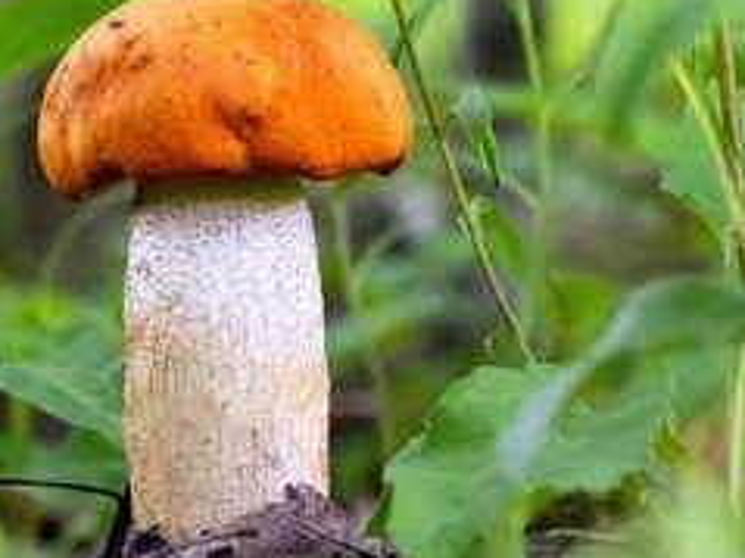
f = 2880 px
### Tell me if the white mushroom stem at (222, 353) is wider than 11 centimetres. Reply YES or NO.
NO

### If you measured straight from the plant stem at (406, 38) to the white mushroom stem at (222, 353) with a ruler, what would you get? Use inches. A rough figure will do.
3

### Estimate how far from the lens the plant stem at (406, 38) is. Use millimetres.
646

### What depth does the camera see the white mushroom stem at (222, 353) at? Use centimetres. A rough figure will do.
67

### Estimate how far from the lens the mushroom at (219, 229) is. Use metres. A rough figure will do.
0.67

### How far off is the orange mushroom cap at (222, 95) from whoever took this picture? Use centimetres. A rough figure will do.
63

